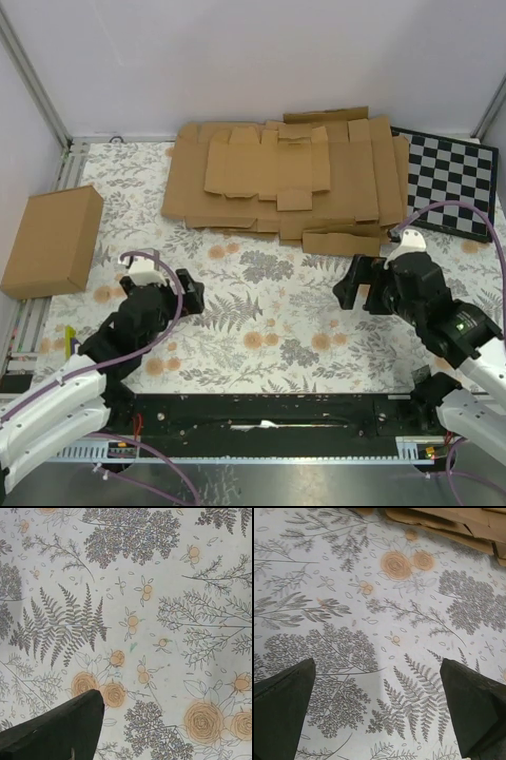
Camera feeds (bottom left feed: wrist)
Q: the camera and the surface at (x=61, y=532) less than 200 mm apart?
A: No
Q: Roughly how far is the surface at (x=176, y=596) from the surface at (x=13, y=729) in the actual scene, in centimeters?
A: Around 24.3 cm, point to point.
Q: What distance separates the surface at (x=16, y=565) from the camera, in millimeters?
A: I'd say 461 mm.
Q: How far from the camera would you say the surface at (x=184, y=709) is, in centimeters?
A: 30.9 cm.
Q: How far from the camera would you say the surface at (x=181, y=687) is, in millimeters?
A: Around 313 mm.
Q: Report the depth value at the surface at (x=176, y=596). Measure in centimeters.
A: 32.2 cm from the camera.
